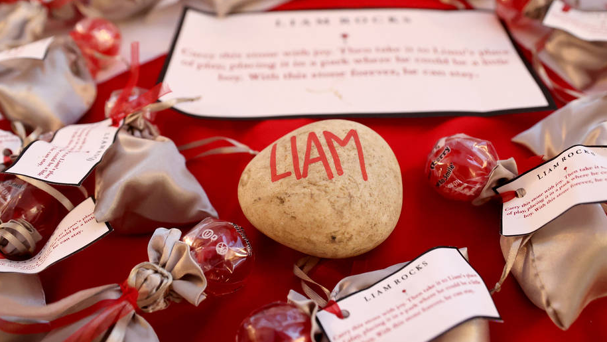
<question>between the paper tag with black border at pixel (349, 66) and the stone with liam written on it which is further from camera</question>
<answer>The paper tag with black border.</answer>
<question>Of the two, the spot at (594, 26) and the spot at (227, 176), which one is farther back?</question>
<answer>The spot at (594, 26).</answer>
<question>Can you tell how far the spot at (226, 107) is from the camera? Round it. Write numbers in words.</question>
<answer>Twenty-nine centimetres.</answer>
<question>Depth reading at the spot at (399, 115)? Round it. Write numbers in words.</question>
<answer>Twenty-eight centimetres.</answer>
